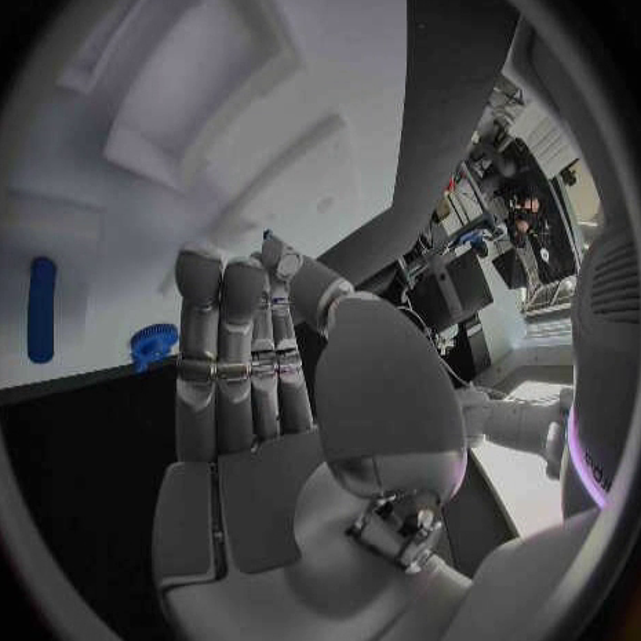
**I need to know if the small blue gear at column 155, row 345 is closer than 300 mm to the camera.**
Yes.

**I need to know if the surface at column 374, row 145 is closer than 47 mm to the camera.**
No.

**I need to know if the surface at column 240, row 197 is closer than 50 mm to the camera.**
No.

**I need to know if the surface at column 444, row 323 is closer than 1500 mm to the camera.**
Yes.

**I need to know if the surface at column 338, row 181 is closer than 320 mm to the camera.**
Yes.

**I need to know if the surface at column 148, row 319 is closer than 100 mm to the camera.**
No.

